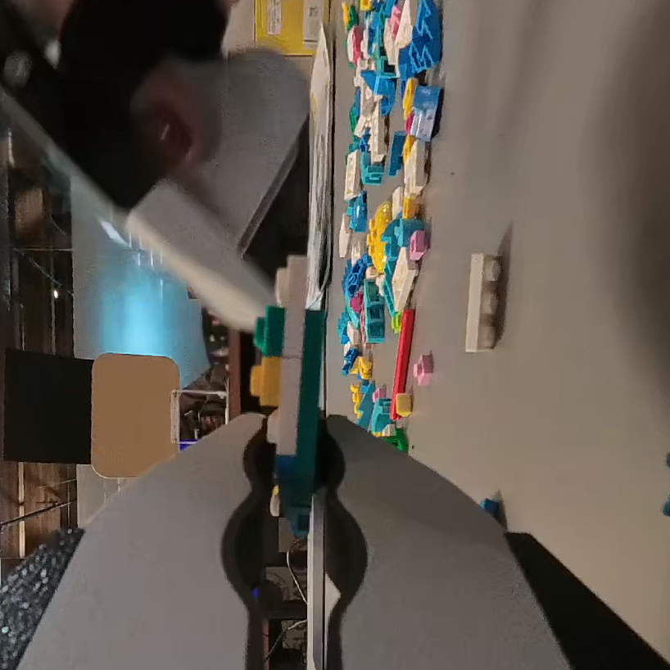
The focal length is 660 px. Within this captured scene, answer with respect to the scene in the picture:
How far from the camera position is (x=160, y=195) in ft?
0.560

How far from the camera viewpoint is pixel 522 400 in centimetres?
15.8

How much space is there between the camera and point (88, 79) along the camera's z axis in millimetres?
163

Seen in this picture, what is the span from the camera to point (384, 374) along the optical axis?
319 millimetres

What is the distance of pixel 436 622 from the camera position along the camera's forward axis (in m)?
0.076

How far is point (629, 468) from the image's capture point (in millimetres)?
112
